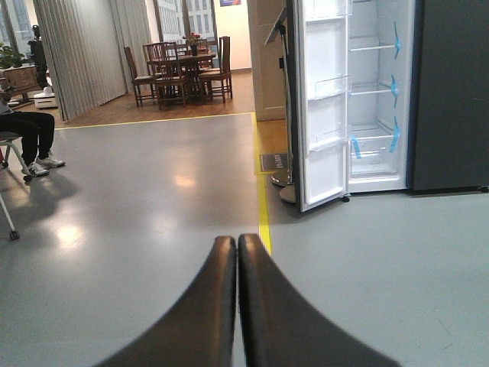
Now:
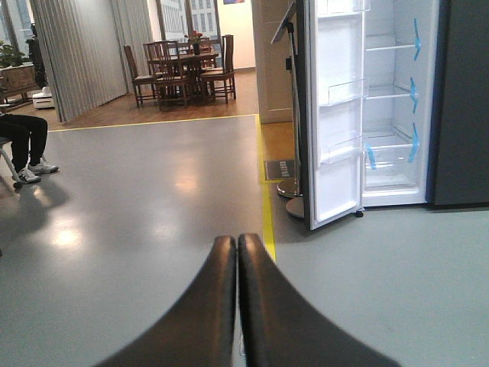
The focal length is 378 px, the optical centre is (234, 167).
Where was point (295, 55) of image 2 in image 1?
[286, 55]
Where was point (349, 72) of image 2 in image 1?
[334, 69]
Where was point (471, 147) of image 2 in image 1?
[445, 138]
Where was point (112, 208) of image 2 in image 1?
[118, 197]
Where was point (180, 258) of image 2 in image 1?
[183, 238]
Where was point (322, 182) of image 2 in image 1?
[311, 168]
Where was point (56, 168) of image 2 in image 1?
[63, 163]
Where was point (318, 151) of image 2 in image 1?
[307, 140]
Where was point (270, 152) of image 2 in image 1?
[265, 147]
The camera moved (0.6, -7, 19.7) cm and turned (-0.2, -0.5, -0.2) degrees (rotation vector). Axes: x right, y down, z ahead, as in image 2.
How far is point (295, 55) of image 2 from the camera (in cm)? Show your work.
Same point in image 1: (286, 55)
Lens distortion: small
Without the rotation = (286, 55) rotated by (0.2, 0.5, 0.2) degrees = (290, 54)
Parallax in x = 290 - 295 = -5 px, too small to triangulate
Depth by eye ~ 197.0 cm
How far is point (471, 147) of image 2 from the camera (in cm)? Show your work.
Same point in image 1: (445, 138)
Lens distortion: small
Without the rotation = (445, 138) rotated by (0.2, 0.5, 0.2) degrees = (450, 137)
Parallax in x = 450 - 471 = -21 px
Pixels from centre = 450 - 234 = 216 px
Depth = (focal length * move right - pixels from centre * move ahead) / parallax = (378 * 0.6 - 216 * 19.7) / (-21) = (226.8 - 4255.2) / (-21) = -4028.4 / (-21) = 191.8 cm
